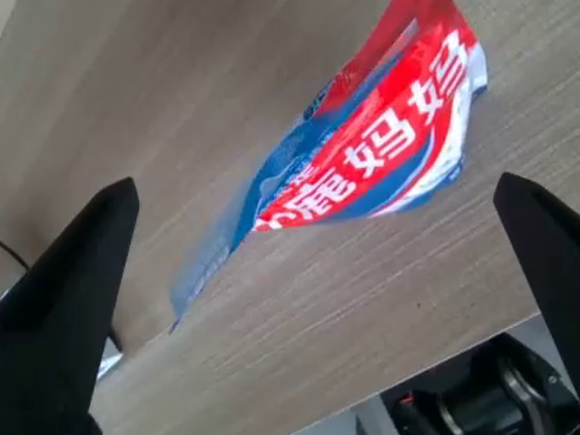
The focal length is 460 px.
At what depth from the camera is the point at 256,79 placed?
0.34 meters

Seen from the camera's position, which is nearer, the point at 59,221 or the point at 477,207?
the point at 477,207

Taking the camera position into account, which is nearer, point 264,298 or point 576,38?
point 576,38

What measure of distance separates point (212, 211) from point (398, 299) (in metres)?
0.16

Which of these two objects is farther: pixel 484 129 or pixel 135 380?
pixel 135 380

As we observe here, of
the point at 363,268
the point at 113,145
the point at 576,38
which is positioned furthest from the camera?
the point at 113,145

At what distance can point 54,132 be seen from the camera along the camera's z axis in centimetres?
45.4

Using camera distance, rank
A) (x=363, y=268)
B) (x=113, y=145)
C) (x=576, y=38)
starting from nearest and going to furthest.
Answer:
(x=576, y=38)
(x=363, y=268)
(x=113, y=145)

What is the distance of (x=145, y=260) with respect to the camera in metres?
0.42

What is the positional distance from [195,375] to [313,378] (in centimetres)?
11.6

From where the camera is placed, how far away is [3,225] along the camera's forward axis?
0.51 m

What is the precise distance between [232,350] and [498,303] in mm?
211

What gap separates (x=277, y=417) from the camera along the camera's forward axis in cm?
37.5

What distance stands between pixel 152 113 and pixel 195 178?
0.07 meters

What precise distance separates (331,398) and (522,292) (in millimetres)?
160

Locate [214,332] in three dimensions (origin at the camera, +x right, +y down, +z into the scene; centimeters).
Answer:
(-6.5, 10.0, 39.0)

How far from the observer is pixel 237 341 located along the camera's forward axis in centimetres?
38.1

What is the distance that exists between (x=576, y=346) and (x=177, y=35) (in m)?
0.36

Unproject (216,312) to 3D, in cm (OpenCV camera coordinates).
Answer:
(-6.3, 8.1, 38.7)

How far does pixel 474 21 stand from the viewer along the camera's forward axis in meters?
0.27

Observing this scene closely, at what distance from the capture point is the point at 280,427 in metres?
0.38

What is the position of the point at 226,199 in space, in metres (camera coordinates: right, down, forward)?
(-0.052, -0.015, 0.367)

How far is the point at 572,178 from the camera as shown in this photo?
26.9cm
